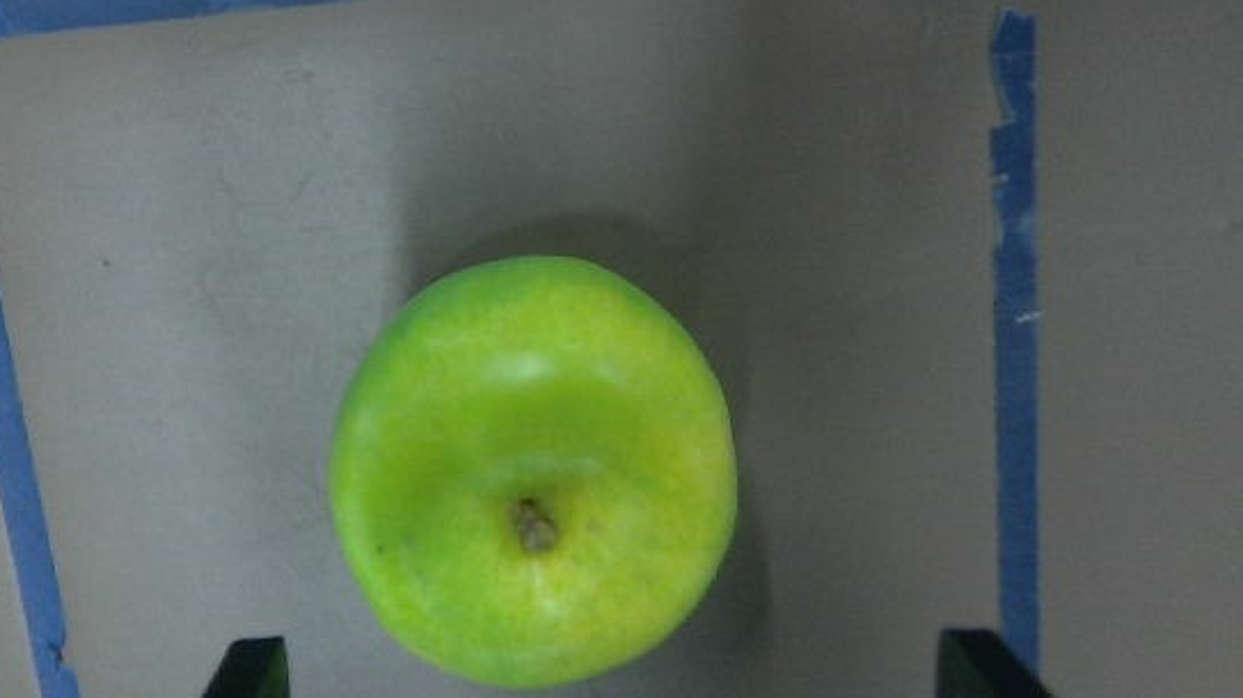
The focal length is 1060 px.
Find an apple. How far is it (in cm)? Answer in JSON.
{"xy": [534, 456], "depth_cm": 18.8}
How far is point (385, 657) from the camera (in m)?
0.27
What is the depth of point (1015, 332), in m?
0.25
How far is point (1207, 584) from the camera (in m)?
0.26
